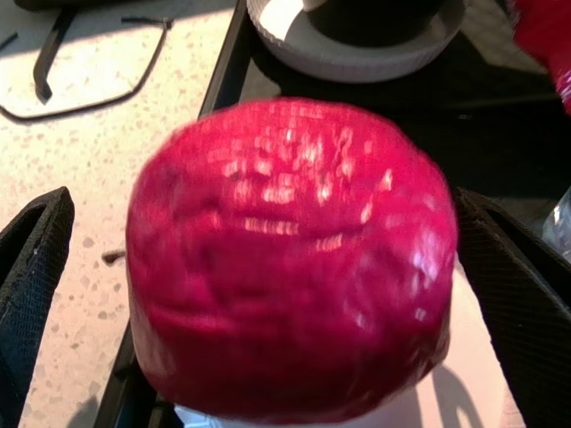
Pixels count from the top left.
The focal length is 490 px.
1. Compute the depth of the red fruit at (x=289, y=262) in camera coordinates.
8.8 centimeters
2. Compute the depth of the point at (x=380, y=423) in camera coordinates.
14.7 centimeters
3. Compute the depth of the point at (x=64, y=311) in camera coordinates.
16.7 centimeters
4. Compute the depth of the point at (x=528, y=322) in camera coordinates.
9.5 centimeters
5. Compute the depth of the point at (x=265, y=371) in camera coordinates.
9.0 centimeters
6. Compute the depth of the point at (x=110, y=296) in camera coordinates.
17.2 centimeters
